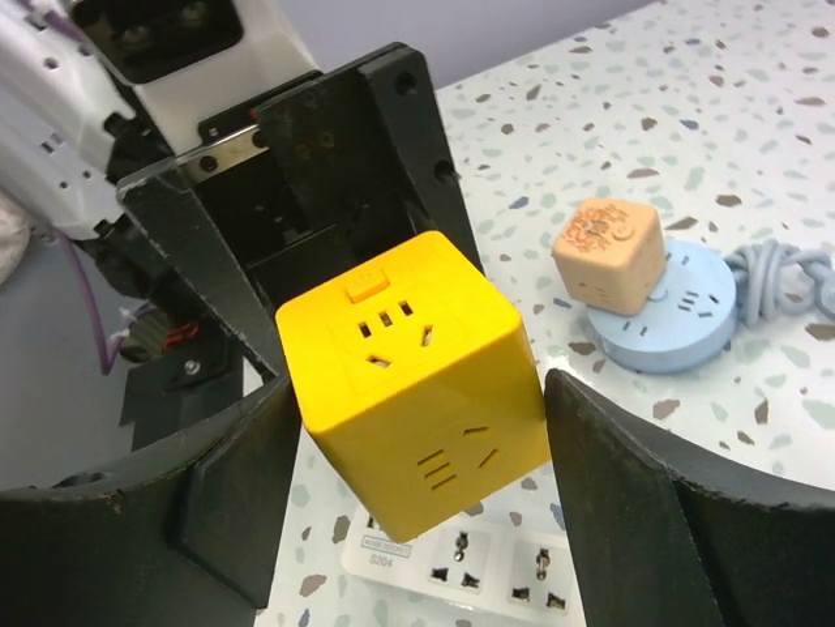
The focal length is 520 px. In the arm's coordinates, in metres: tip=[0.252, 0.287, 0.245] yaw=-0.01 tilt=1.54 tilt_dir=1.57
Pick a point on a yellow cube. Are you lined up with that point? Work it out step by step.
Yellow cube: at (410, 359)
Where the gripper would land if lowered straight down: (422, 383)
Gap right in the picture ≈ 0.005 m (measured in the arm's xy plane; from this camera angle, the point appears left of the landing spot)
Gap up in the picture ≈ -0.009 m (measured in the arm's xy plane; from this camera angle, the point appears above the landing spot)
Picture right, in the arm's axes = (cos(yaw), sin(yaw)) = (cos(-0.01), sin(-0.01)) = (1.000, -0.010)
Picture up, in the arm's axes = (-sin(yaw), cos(yaw)) = (0.010, 1.000)
Move = gap right × picture right + gap up × picture up = 0.005 × (1.000, -0.010) + (-0.009) × (0.010, 1.000) = (0.005, -0.009) m
New position = tip + move = (0.252, 0.287) + (0.005, -0.009) = (0.257, 0.278) m
Distance to move = √(0.005² + (-0.009)²) = 0.010 m
Lined up (within 0.02 m)? 0.010 < 0.02, so yes
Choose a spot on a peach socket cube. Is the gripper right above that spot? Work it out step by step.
Peach socket cube: at (609, 255)
Where the gripper would land if lowered straight down: (422, 383)
Gap right in the picture ≈ 0.083 m
Gap up in the picture ≈ 0.158 m
Picture right, in the arm's axes = (cos(yaw), sin(yaw)) = (cos(-0.01), sin(-0.01)) = (1.000, -0.010)
Picture up, in the arm's axes = (-sin(yaw), cos(yaw)) = (0.010, 1.000)
Move = gap right × picture right + gap up × picture up = 0.083 × (1.000, -0.010) + 0.158 × (0.010, 1.000) = (0.085, 0.157) m
New position = tip + move = (0.252, 0.287) + (0.085, 0.157) = (0.337, 0.444) m
Distance to move = √(0.085² + 0.157²) = 0.179 m
Lined up (within 0.02 m)? 0.179 ≥ 0.02, so no
